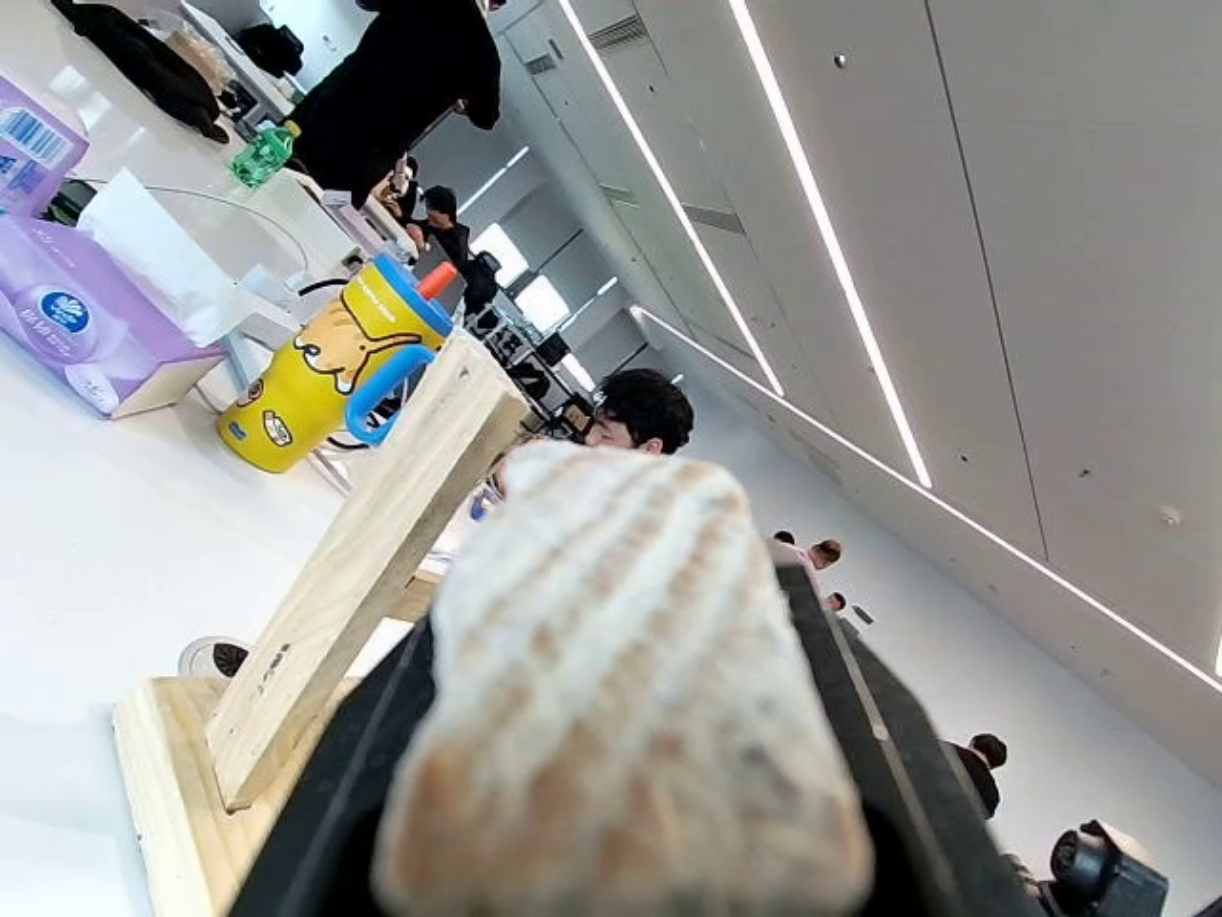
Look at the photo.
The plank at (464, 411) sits 0.21 metres from the camera.
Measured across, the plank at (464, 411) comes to 0.04 metres.
